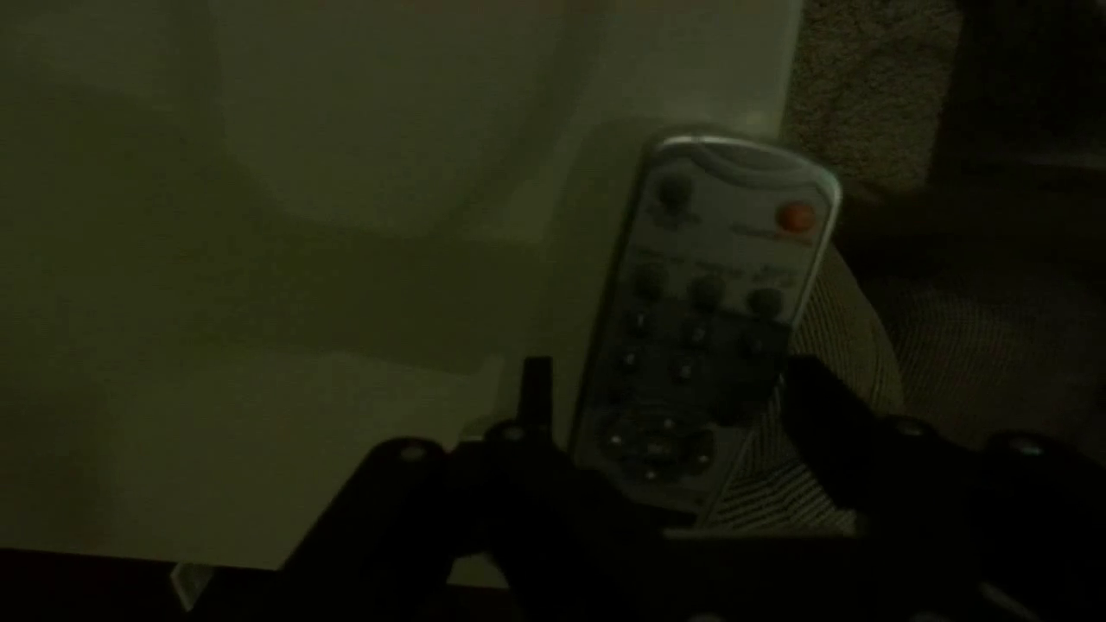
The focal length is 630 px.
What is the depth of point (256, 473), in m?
0.217
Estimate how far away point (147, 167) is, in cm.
16.5
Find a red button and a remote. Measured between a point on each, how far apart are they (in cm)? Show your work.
Red button: pixel (797, 217), depth ≈ 14.5 cm
Remote: pixel (735, 204), depth ≈ 14.5 cm
Offset across the image ≈ 1.4 cm
Depth offset = 14.5 - 14.5 = 0.0 cm
Total distance = sqrt(offset across the image^2 + depth offset^2) = sqrt(1.4^2 + 0.0^2) = 1.4 cm
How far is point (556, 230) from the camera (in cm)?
16.2
